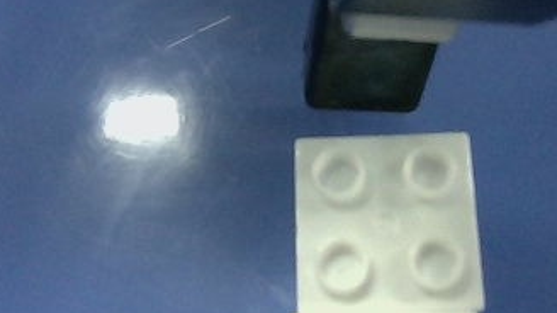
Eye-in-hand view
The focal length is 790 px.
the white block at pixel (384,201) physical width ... 1.2 inches
